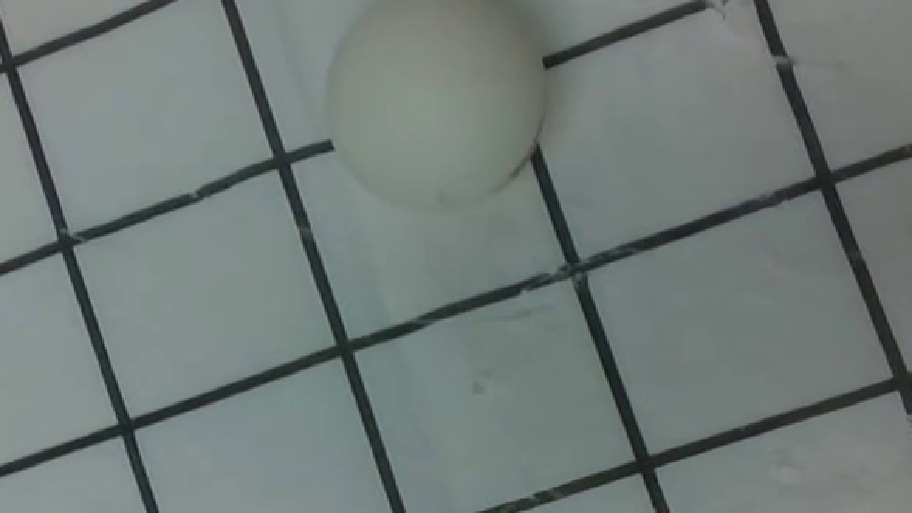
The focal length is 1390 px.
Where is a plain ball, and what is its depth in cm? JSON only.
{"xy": [435, 70], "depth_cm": 24.9}
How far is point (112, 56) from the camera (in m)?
0.284
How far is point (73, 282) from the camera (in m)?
0.283
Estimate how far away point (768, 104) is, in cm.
26.1
